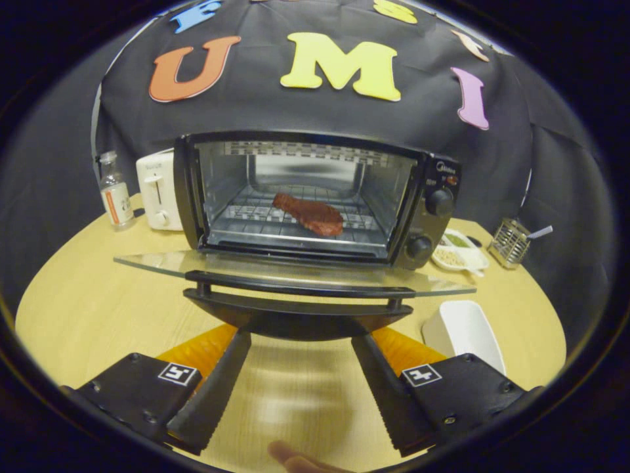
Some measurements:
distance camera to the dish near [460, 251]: 0.359 m.
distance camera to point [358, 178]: 0.446 m.
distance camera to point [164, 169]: 0.255 m.
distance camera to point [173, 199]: 0.284 m.
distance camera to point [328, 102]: 0.492 m.
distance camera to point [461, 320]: 0.171 m.
